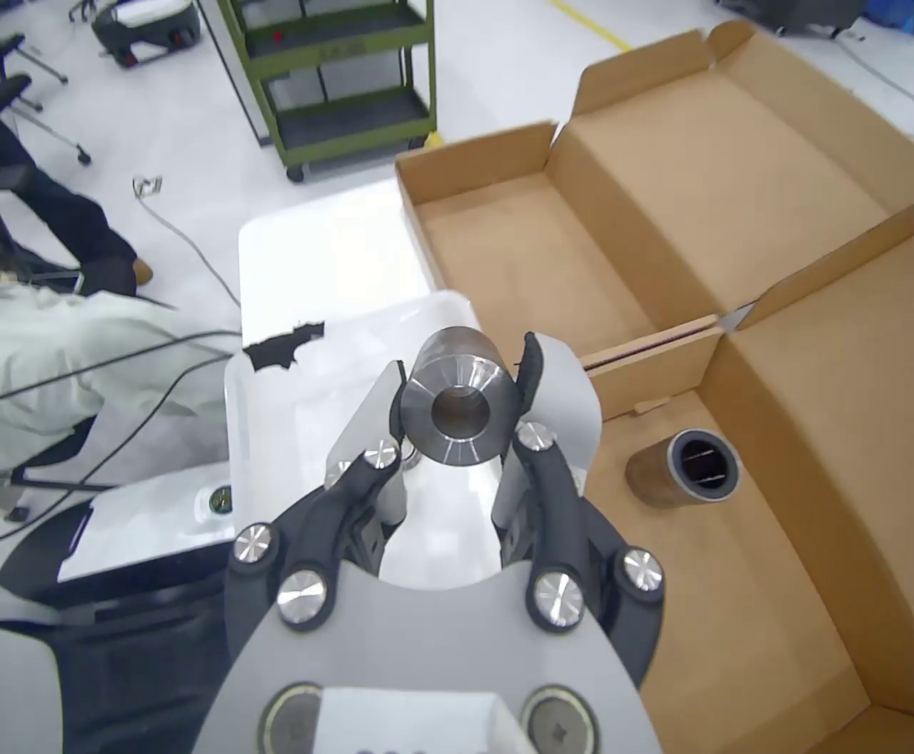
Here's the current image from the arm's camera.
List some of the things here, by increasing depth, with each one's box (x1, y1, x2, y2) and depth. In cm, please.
open cardboard box: [397, 21, 914, 368], 33.5 cm
green utility cart: [218, 0, 436, 183], 130.6 cm

